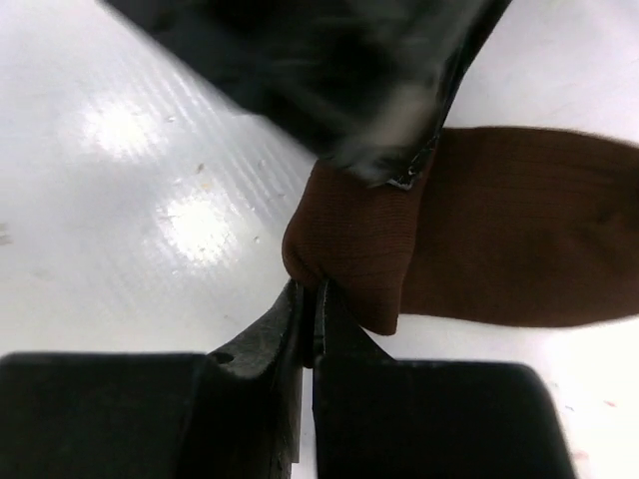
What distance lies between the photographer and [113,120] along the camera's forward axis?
0.508 feet

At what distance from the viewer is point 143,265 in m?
0.158

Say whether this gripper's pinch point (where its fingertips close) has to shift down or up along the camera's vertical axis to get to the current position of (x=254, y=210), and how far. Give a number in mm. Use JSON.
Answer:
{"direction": "up", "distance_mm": 29}

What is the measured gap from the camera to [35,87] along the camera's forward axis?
0.153m

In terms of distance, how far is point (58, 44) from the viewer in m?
0.153

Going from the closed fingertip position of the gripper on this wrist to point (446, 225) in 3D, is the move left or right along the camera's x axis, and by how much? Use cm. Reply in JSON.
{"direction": "right", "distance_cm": 5.3}

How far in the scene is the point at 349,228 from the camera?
13.2 centimetres

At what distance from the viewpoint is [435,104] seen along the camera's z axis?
9.4cm

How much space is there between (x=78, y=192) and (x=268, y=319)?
10.9 centimetres

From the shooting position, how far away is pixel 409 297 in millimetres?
156

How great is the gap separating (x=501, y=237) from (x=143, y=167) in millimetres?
146

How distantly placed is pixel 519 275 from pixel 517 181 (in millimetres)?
38

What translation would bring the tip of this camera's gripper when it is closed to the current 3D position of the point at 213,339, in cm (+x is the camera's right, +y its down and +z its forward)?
(-4.2, 2.3, 1.1)

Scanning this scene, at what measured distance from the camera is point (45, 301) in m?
0.158

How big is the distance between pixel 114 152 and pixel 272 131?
2.50 inches

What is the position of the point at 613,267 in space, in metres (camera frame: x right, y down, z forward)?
(0.112, 0.012, 0.152)

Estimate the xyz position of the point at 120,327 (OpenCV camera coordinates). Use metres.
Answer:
(-0.085, 0.037, 0.159)

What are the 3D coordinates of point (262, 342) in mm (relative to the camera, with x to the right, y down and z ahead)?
(-14, 23, 85)

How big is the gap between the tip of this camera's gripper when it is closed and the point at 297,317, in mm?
46

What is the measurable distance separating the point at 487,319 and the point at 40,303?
7.18 inches

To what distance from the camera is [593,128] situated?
0.159 meters

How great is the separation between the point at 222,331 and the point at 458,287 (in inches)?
3.83
